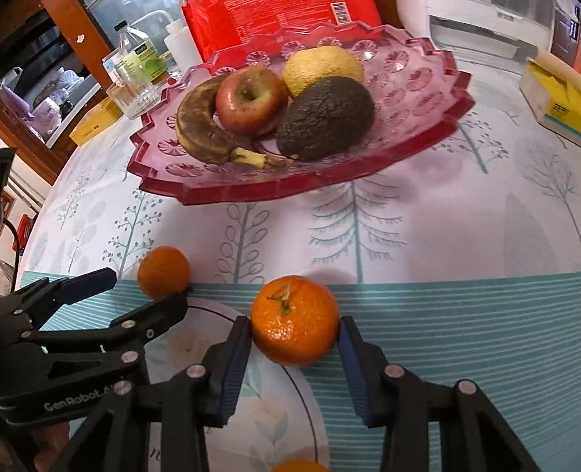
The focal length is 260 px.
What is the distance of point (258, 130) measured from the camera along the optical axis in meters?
0.202

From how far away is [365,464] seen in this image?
0.092m

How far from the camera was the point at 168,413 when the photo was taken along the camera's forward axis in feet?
0.167

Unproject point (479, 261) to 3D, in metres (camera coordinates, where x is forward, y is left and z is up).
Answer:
(0.130, -0.121, -0.014)

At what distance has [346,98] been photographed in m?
0.153

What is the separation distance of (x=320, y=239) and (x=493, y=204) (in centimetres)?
13.6

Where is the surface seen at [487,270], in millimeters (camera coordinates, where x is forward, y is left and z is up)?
(126, -126, -19)

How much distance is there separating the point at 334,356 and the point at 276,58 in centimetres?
30.7

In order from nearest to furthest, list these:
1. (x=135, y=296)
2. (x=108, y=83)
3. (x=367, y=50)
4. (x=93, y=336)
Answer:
(x=93, y=336) < (x=135, y=296) < (x=367, y=50) < (x=108, y=83)

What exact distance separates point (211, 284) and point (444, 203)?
0.175 m

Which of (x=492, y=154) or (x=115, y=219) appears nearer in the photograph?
(x=492, y=154)

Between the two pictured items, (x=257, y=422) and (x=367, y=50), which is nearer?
(x=257, y=422)

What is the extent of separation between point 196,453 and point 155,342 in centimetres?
14.6

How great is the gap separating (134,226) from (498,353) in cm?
31.9

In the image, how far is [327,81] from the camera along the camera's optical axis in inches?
6.27

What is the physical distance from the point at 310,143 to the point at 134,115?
409mm

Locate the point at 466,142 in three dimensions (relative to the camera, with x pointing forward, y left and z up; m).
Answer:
(0.176, -0.155, 0.087)

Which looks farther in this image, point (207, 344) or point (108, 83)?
point (108, 83)

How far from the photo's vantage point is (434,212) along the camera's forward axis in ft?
0.505

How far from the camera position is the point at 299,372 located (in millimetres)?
128

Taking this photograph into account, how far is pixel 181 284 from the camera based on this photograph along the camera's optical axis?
156 mm

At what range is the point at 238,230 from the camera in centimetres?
18.5

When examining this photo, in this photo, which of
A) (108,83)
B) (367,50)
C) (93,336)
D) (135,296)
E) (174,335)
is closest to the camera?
(93,336)
